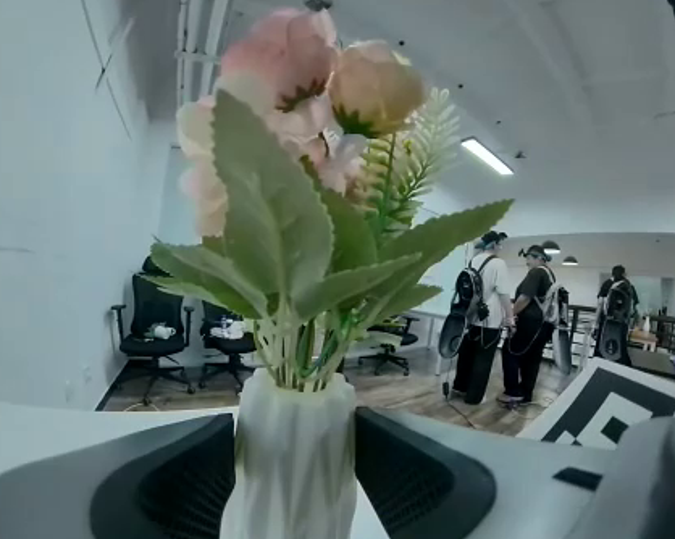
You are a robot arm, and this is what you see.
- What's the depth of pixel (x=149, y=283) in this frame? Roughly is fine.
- 183 cm
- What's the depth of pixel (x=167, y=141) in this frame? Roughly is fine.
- 206 cm
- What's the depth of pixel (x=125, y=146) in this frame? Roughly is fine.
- 141 cm
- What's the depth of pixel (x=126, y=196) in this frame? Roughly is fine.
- 162 cm
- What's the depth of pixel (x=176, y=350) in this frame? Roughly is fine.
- 157 cm
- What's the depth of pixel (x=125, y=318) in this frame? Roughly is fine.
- 165 cm
